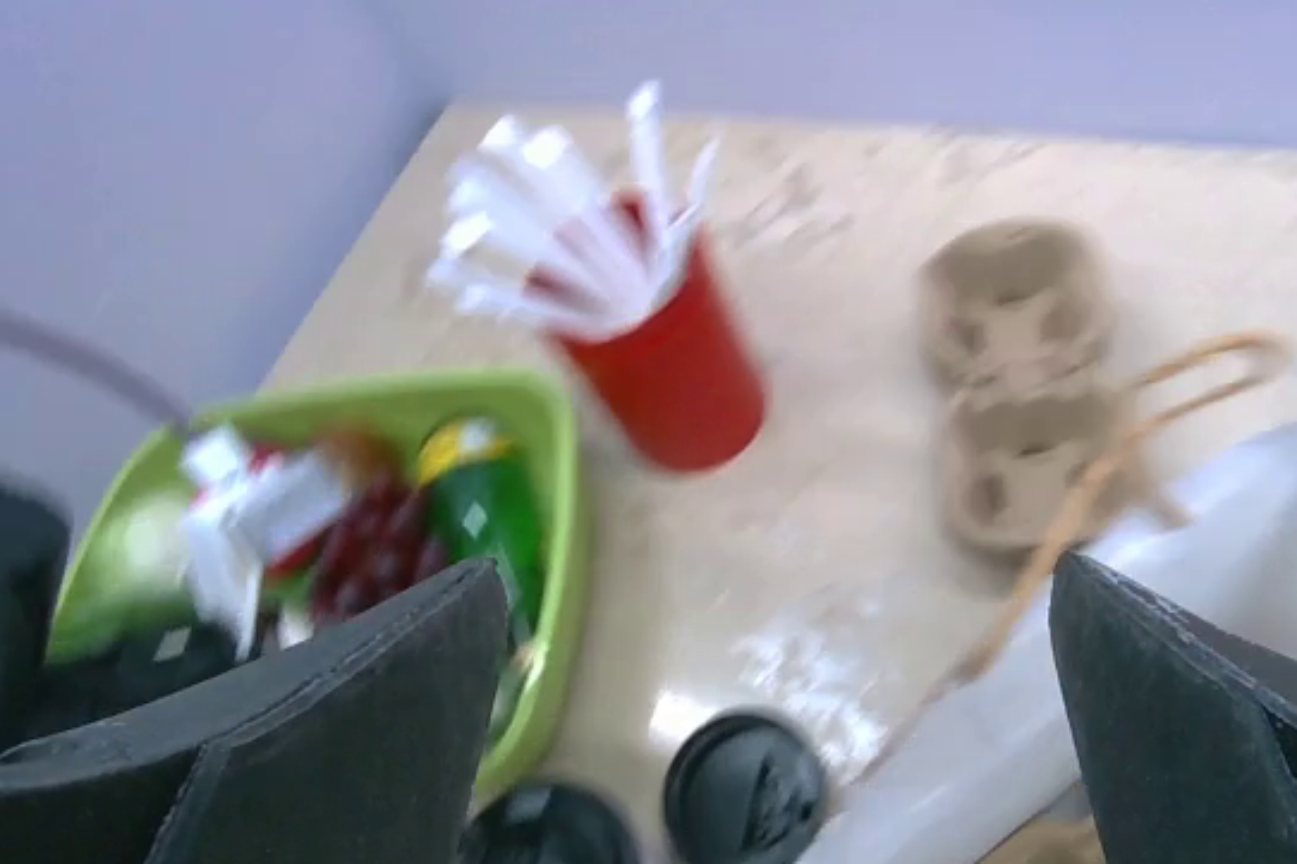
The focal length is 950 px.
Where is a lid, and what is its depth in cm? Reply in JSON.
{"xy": [745, 795], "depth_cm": 51.3}
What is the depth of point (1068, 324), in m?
0.556
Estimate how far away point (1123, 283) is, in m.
0.623
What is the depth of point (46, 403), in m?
0.656
